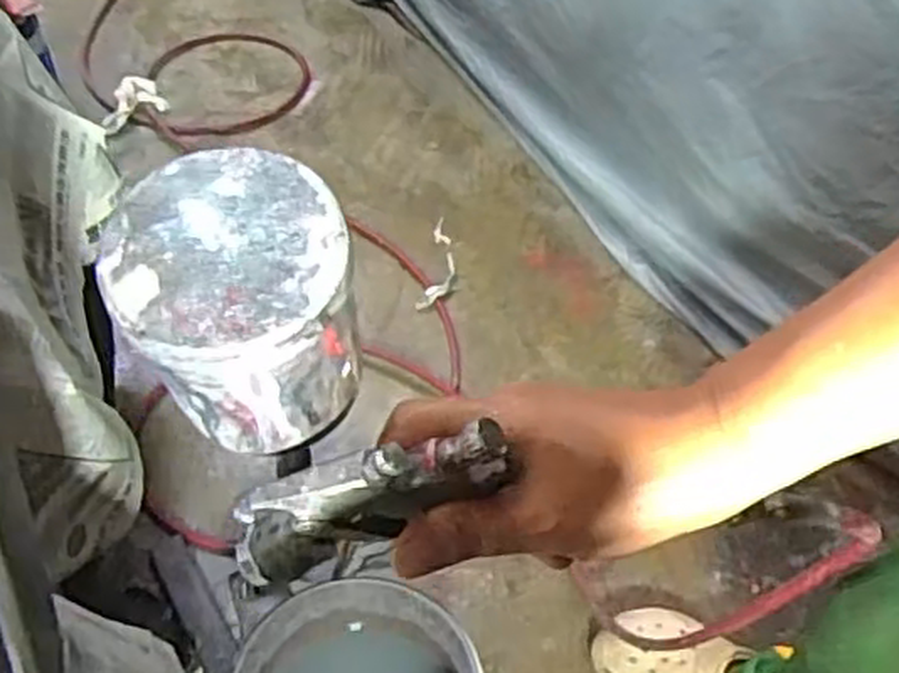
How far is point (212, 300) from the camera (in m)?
0.30
